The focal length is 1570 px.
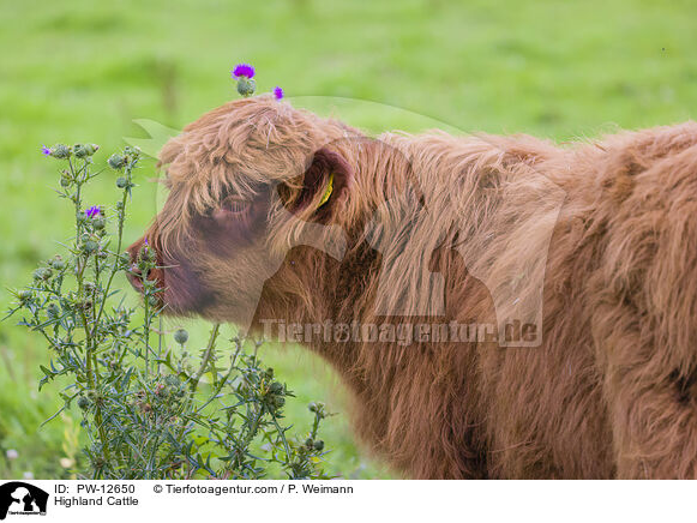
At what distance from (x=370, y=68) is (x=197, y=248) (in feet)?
43.4

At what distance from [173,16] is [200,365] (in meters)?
17.4

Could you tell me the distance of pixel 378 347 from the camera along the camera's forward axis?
17.2 feet

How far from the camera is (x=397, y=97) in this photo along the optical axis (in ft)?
55.3

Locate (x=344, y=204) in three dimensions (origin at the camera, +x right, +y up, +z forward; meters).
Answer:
(-0.01, 0.19, 5.19)

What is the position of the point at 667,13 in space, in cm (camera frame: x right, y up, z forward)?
(383, 297, 1885)

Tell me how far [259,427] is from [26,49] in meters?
16.1

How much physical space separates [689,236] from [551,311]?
24.2 inches

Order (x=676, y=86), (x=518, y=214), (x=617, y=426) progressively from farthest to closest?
(x=676, y=86)
(x=518, y=214)
(x=617, y=426)

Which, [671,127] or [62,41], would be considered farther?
[62,41]

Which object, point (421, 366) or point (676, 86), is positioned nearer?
point (421, 366)

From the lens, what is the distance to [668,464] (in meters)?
4.03

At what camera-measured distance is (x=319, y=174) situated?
5227mm

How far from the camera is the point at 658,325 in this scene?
4035mm

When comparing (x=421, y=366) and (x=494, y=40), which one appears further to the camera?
(x=494, y=40)

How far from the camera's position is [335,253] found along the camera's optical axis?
528 cm

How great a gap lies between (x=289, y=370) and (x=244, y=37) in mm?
12037

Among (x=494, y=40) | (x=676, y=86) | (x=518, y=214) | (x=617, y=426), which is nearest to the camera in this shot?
(x=617, y=426)

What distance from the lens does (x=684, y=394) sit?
13.1 ft

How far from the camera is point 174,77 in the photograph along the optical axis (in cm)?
1764

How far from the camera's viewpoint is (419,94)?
17282mm

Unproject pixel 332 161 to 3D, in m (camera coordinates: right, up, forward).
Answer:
(-0.05, 0.33, 5.18)

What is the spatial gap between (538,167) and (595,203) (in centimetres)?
73
